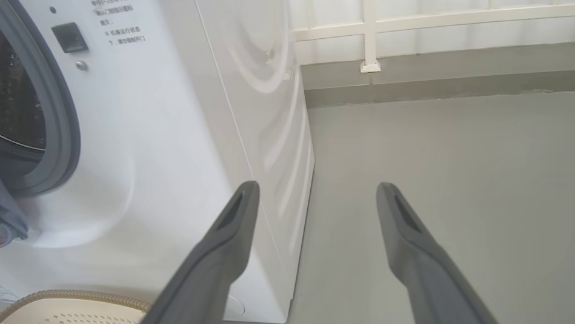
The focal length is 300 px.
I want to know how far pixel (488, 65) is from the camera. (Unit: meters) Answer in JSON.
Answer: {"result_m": 0.985}
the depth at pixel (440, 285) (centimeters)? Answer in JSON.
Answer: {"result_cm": 6.6}
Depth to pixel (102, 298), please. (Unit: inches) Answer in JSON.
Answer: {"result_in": 17.4}
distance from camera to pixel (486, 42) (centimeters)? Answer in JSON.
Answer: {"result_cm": 111.1}
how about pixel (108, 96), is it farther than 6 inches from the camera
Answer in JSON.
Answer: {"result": true}
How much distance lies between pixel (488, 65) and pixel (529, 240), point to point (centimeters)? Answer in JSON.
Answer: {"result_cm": 71.7}
